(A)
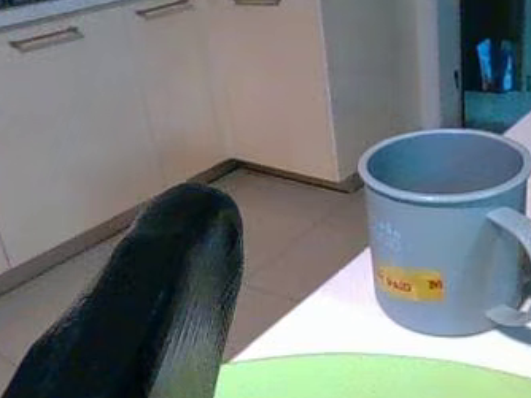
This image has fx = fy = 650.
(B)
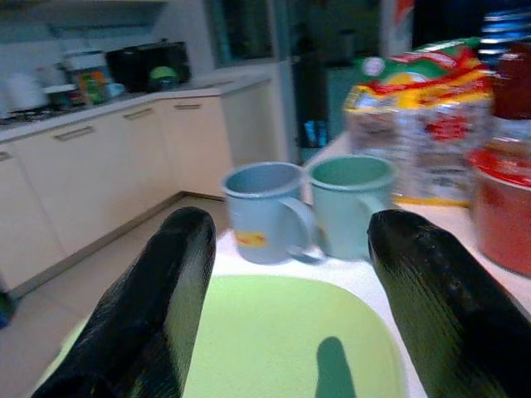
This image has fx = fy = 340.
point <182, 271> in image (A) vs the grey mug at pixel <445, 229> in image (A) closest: Point <182, 271> in image (A).
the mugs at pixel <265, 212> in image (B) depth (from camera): 0.301 metres.
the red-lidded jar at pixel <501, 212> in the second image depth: 0.267 metres.
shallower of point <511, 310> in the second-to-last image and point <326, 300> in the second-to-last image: Point <511, 310> in the second-to-last image.
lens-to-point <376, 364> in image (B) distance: 0.205 metres.
